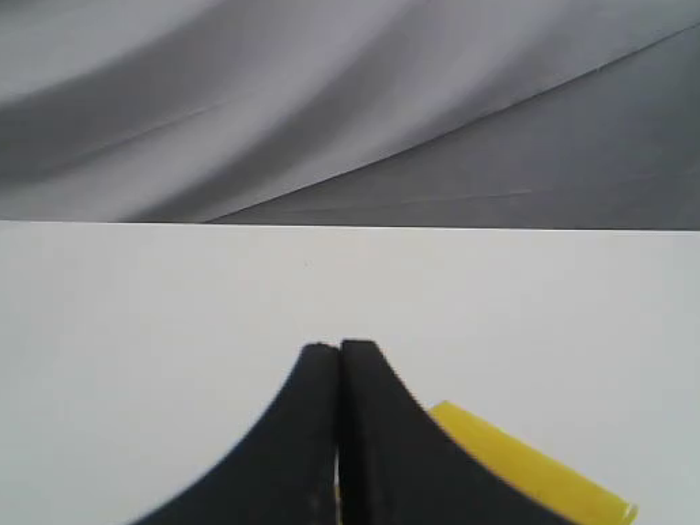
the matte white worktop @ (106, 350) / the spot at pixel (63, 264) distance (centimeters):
12.2
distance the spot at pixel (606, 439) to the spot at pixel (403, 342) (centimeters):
11.1
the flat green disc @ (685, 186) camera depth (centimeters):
Not in view
